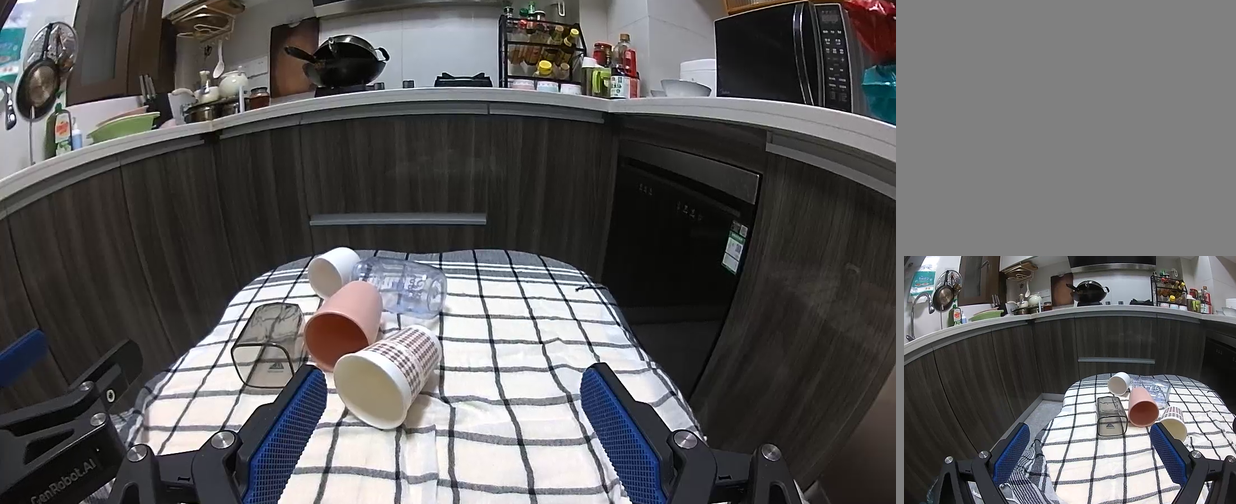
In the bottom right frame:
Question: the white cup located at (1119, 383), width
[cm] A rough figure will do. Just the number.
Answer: 8

